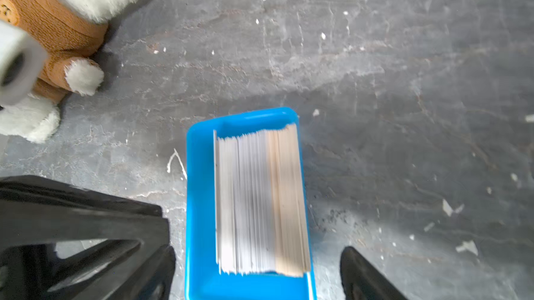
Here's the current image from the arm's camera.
The blue tray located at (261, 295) appears at a camera distance of 5.5 in.
The up/down move of the end effector in its own frame that lines it up with the blue tray is 2.6 in down.
